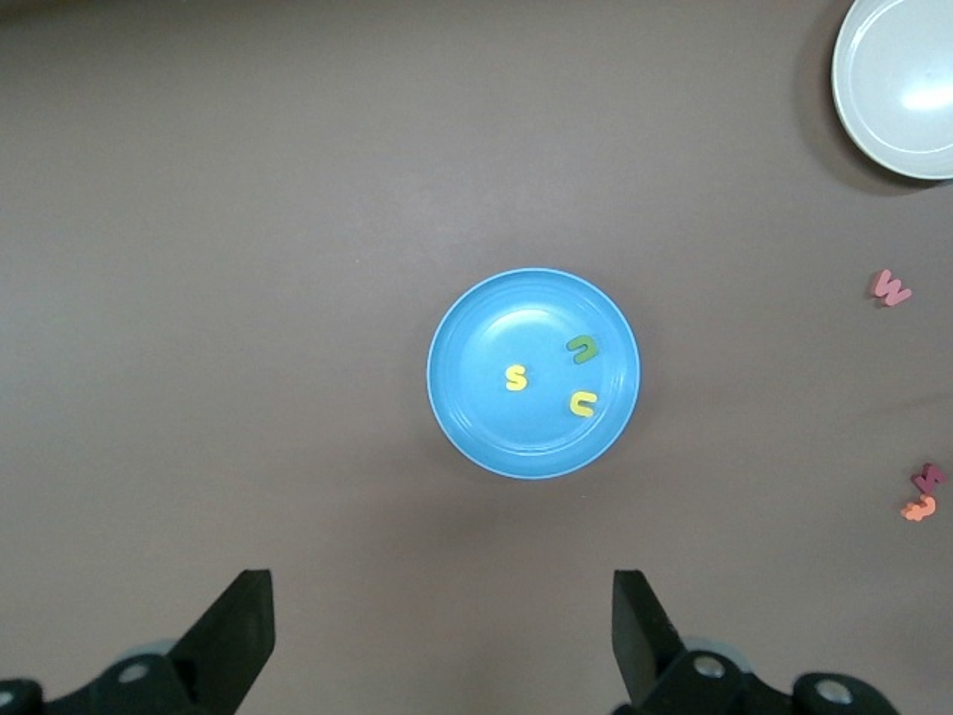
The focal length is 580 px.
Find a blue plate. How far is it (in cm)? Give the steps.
Pixel: (533, 371)
Edges: (428, 373), (639, 373)
Size in the image = 639 - 428 = 211 px
True size ~ 19.6 cm
Distance = focal length * true size / size in the image = 580 * 19.6 / 211 = 53.9 cm
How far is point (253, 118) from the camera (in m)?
0.536
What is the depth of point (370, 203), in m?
0.543
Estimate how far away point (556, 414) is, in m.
0.554
